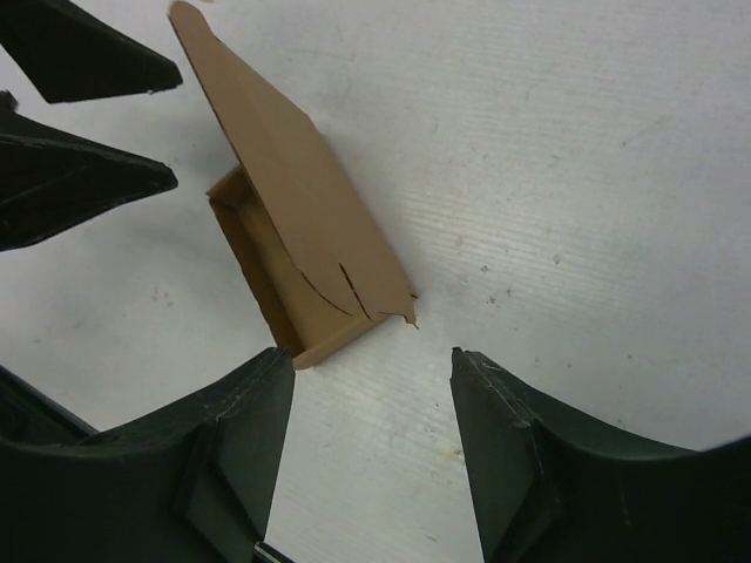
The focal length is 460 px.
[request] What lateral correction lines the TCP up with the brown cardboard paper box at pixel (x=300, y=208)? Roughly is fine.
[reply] 0.03 m to the left, approximately.
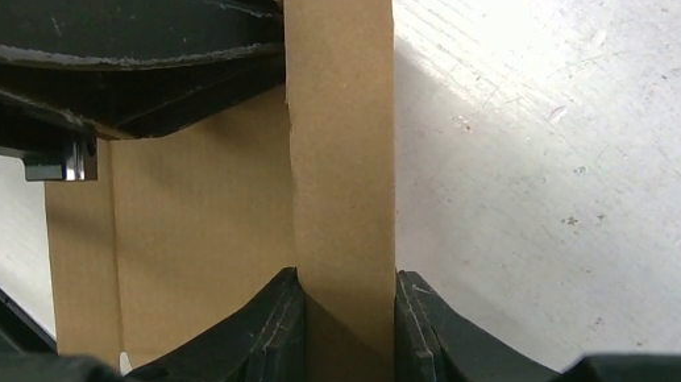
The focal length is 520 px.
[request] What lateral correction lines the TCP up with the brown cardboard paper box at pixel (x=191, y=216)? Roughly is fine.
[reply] 0.06 m to the left, approximately.
